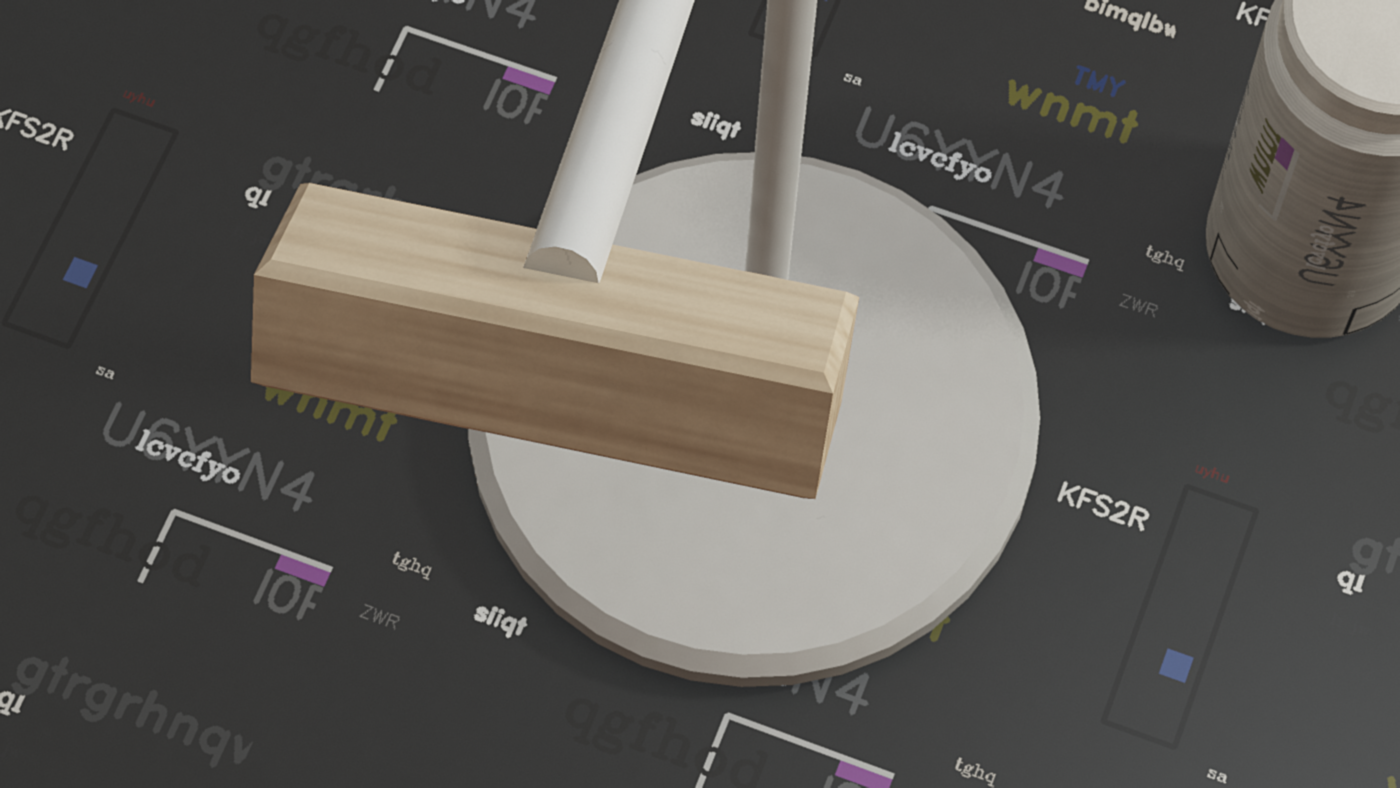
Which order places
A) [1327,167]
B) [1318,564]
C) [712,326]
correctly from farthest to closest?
[1318,564] > [1327,167] > [712,326]

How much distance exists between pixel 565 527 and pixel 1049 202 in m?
0.182

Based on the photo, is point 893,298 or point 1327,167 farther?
point 893,298

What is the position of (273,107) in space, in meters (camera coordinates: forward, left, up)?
(1.051, 0.129, 0.087)

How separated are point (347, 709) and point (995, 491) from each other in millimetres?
192

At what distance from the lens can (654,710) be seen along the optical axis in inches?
38.35

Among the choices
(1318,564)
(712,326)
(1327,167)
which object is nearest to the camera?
(712,326)

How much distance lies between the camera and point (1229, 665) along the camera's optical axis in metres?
0.980

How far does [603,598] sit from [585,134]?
0.431 metres

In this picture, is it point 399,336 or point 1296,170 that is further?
point 1296,170

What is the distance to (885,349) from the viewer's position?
39.33 inches

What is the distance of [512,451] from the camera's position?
0.986 meters

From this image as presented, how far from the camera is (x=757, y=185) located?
905mm

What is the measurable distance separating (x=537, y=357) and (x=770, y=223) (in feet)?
1.283

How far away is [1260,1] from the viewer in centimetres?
106.6

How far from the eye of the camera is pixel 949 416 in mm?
991

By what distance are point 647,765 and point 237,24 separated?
0.268 metres

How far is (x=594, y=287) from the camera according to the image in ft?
1.745

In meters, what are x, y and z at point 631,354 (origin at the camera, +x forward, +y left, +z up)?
(0.524, 0.010, 0.006)

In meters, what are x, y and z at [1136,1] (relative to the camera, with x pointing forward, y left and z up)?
(1.066, -0.134, 0.120)

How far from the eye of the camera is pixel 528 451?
0.986 metres

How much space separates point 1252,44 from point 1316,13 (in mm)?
157

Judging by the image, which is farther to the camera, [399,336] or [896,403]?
[896,403]
